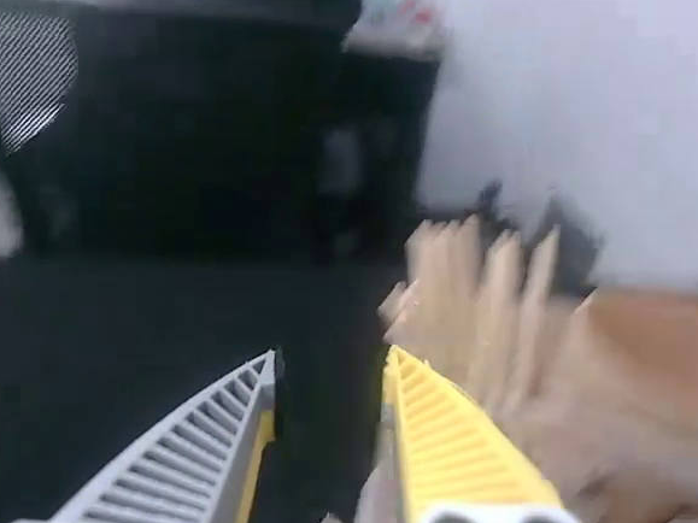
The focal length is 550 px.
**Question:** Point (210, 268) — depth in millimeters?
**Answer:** Approximately 525 mm

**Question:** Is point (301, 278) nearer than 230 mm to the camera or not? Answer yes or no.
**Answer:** No

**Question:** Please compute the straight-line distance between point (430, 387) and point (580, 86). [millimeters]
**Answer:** Approximately 930 mm

